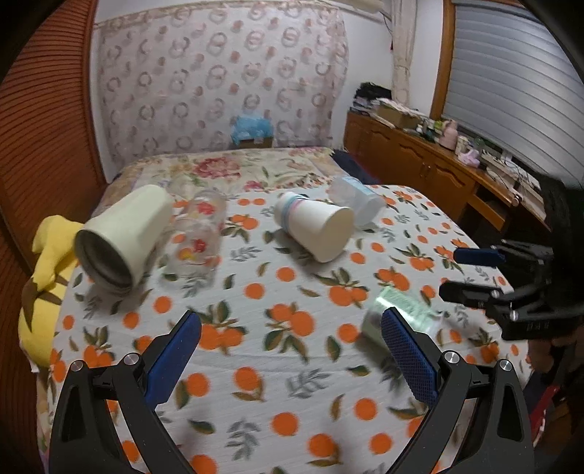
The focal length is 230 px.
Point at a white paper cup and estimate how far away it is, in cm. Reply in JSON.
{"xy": [318, 226], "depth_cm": 23.3}
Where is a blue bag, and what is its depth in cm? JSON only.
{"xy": [251, 127], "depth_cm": 180.2}
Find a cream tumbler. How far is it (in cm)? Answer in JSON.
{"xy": [124, 236], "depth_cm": 17.3}
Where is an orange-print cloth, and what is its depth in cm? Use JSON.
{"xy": [277, 299], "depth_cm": 22.7}
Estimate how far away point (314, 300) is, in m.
0.229
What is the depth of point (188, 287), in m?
0.225
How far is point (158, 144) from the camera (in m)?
1.647
